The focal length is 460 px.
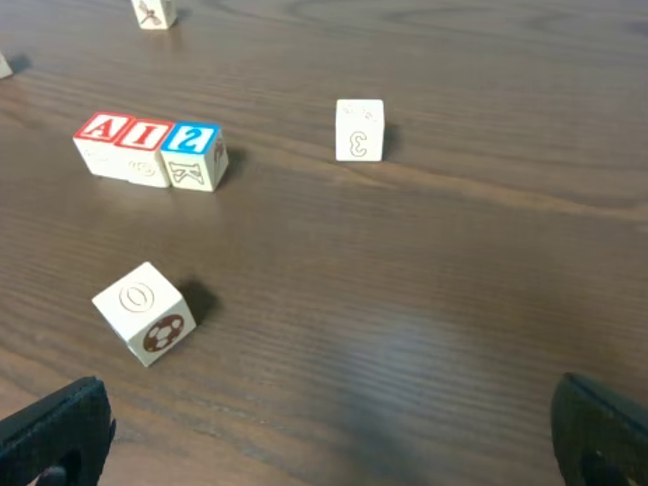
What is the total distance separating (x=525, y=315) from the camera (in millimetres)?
224

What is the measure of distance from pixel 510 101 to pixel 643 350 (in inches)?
8.22

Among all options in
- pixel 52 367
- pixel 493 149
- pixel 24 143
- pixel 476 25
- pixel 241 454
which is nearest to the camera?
pixel 241 454

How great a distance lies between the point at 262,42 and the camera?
419 millimetres

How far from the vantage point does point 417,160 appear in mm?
304

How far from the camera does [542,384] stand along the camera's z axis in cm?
20.2

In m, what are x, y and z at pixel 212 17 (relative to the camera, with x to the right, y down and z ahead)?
(-0.113, -0.228, 0.458)

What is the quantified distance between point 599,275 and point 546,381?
7.4cm

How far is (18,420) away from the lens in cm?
7.3

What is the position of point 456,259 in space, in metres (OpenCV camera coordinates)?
(0.073, 0.009, 0.249)

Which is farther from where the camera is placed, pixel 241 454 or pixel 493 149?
pixel 493 149

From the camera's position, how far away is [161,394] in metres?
0.20

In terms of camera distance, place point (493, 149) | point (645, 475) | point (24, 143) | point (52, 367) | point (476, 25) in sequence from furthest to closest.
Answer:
point (476, 25), point (24, 143), point (493, 149), point (52, 367), point (645, 475)

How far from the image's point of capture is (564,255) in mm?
249

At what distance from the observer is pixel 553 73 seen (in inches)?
14.56

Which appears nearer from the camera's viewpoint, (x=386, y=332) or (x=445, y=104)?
(x=386, y=332)

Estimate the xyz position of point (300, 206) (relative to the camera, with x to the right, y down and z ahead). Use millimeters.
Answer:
(-14, -22, 279)

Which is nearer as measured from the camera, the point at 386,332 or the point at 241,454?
the point at 241,454

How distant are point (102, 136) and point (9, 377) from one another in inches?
5.80

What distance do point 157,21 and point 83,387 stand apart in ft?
1.45

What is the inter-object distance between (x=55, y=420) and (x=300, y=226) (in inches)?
7.81

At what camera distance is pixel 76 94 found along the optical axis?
37.0 cm

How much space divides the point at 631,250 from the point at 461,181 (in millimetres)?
102
